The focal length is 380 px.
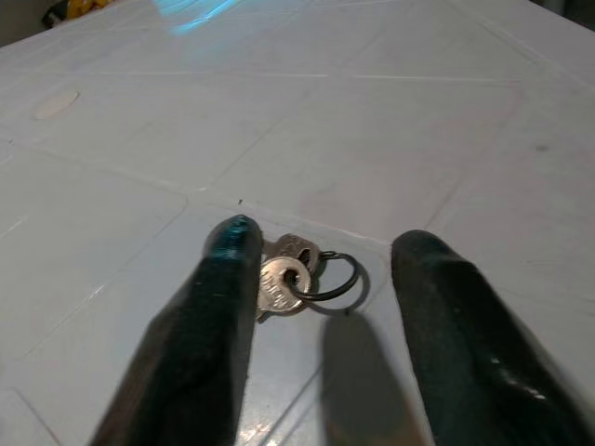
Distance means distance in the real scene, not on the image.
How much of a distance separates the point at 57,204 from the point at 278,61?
0.18m

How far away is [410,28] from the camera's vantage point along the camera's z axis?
26.3 cm

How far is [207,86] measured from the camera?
11.40 inches

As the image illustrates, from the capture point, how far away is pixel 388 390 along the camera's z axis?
0.349 feet

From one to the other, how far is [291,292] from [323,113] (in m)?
0.12

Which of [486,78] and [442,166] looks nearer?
[442,166]

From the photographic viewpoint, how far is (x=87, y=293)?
170mm

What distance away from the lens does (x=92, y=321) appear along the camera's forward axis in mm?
157

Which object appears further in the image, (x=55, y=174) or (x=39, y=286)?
(x=55, y=174)

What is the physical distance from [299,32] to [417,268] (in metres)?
0.28

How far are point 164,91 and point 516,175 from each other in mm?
270

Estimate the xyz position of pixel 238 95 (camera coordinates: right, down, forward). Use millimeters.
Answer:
(-42, -89, 265)

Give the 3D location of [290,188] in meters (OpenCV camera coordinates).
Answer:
(-0.004, -0.016, 0.180)

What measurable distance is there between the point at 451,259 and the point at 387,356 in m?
0.05

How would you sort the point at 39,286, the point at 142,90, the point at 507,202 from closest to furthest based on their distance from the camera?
the point at 507,202, the point at 39,286, the point at 142,90

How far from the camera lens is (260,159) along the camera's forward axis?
20.4cm

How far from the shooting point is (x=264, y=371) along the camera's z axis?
0.12 metres

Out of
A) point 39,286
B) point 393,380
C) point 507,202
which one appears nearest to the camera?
point 393,380

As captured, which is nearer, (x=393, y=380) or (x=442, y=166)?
(x=393, y=380)

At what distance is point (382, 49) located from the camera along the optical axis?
0.25 m

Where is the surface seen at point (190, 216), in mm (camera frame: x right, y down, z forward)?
(-54, -3, 187)

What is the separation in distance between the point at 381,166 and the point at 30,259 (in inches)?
7.51

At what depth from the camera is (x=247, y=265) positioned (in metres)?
0.08
